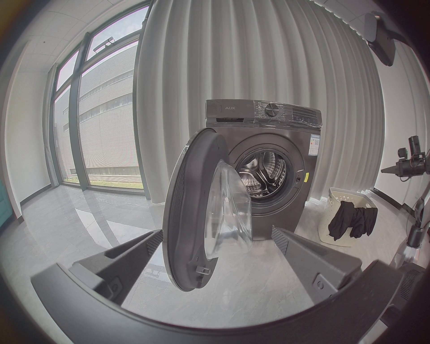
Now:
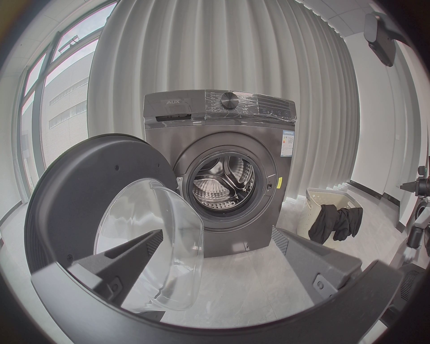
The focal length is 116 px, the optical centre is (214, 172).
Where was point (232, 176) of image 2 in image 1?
[264, 172]
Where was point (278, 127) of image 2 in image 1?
[307, 132]
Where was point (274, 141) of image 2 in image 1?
[304, 142]
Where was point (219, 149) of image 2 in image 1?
[261, 146]
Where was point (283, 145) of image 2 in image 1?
[311, 146]
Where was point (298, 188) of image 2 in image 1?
[322, 190]
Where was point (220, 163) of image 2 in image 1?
[255, 160]
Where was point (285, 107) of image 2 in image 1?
[313, 115]
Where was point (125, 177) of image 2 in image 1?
[219, 155]
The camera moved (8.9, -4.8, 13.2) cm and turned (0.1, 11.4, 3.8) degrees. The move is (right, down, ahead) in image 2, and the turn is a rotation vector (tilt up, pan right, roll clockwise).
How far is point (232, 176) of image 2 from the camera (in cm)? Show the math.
Match in image 1: (264, 172)
Lens distortion: small
Corrected for the turn = (264, 172) rotated by (-0.1, -11.4, -3.8) degrees = (238, 170)
Shift in x = 238 − 232 = 6 px, too small to triangulate
Depth ≈ 76.3 cm
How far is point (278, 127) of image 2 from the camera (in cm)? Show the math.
Match in image 1: (307, 132)
Lens distortion: too large to triangulate
Depth ≈ 40.0 cm
